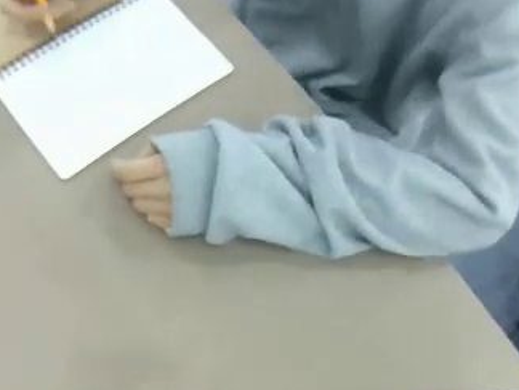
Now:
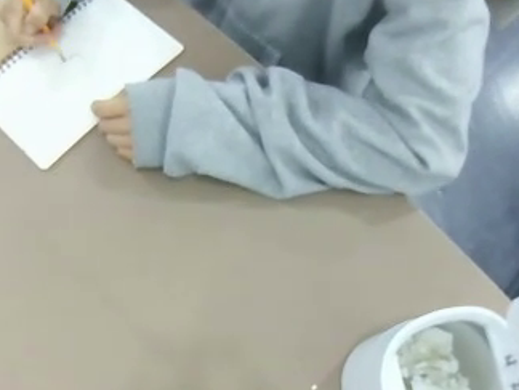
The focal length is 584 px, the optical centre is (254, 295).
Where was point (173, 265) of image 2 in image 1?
[198, 309]
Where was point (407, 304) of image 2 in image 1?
[440, 378]
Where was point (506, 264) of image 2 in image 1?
hidden
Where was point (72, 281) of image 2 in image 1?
[82, 312]
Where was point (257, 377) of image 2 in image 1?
out of view
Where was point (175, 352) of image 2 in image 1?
out of view
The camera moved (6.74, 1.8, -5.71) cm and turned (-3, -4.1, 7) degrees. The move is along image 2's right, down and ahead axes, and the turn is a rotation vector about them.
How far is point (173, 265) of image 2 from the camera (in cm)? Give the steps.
Same point in image 1: (198, 309)
Lens distortion: small
Without the rotation = (198, 309) rotated by (3, 4.1, -7) degrees = (240, 283)
Shift in x = 240 - 173 = 67 px
Pixels from centre = 240 - 254 = -14 px
Depth = (focal length · move right - pixels from centre · move ahead) / shift = (584 · 6.74 - (-14) · (-5.71)) / 67 = (3936.16 - 79.94) / 67 = 3856.22 / 67 = 57.6 cm
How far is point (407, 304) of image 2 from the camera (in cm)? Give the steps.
Same point in image 1: (440, 378)
Lens distortion: too large to triangulate
Depth by eye ≈ 58.9 cm
